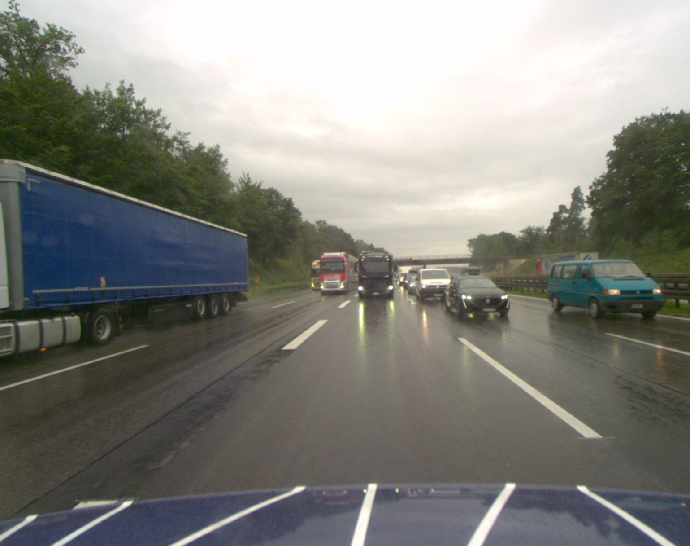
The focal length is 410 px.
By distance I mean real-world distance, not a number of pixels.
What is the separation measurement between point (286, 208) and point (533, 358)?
68.8m

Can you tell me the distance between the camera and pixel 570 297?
13708 mm

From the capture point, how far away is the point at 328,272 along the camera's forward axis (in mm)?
37434

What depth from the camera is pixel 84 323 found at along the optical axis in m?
9.92

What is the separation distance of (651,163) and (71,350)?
88066 millimetres

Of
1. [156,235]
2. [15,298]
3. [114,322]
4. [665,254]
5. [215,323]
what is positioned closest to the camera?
[15,298]

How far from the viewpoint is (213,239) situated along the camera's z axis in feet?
57.1

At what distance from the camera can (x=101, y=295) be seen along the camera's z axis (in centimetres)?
1047

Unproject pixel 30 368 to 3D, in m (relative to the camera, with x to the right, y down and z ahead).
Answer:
(-6.02, 1.87, 8.35)

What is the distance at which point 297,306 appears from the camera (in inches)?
928

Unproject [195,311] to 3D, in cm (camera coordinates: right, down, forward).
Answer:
(-548, 145, 1573)

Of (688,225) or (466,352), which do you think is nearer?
(466,352)

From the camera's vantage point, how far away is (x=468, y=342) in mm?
9560

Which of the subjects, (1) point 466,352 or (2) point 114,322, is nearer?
(1) point 466,352

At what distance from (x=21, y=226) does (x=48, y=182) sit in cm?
111

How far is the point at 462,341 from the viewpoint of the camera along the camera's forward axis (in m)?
9.71

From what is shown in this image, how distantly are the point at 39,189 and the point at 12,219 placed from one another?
0.82m

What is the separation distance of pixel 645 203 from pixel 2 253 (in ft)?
259

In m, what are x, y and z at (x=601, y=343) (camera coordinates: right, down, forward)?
(7.98, 2.17, 11.98)

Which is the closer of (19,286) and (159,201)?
(19,286)

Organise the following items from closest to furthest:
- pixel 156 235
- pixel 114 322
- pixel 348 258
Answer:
pixel 114 322
pixel 156 235
pixel 348 258

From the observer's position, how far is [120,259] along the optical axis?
36.9ft

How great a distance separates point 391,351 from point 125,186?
2997 cm
